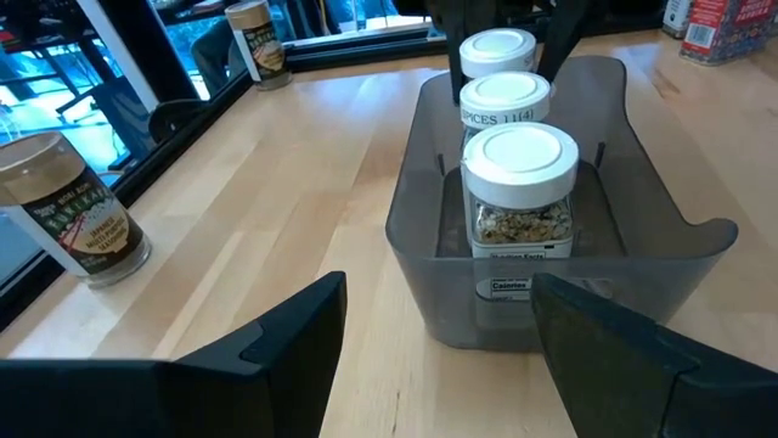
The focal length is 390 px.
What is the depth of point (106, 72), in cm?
236.4
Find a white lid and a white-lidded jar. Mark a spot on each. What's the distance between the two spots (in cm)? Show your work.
White lid: at (519, 156), depth ~ 15.5 cm
White-lidded jar: at (503, 97), depth ~ 19.1 cm
Offset across the image ~ 3.5 cm
Depth offset = 19.1 - 15.5 = 3.6 cm
Total distance = sqrt(offset across the image**2 + depth offset**2) = sqrt(3.5**2 + 3.6**2) = 5.0 cm
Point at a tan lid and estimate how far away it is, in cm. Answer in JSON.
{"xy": [41, 163], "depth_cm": 25.5}
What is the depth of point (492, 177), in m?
0.150
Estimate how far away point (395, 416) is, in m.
0.199
